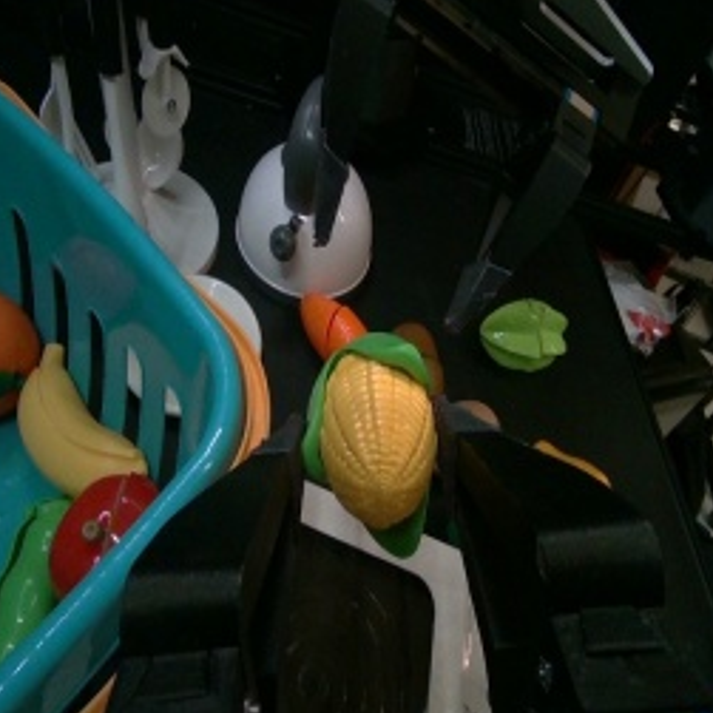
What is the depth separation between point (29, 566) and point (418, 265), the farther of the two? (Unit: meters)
0.241 m.

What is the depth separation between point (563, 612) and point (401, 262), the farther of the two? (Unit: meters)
0.365 m.

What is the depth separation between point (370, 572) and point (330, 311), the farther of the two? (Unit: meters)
0.091 m.

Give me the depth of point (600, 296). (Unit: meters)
0.493 m.

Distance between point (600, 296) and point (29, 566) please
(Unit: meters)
0.527 m.

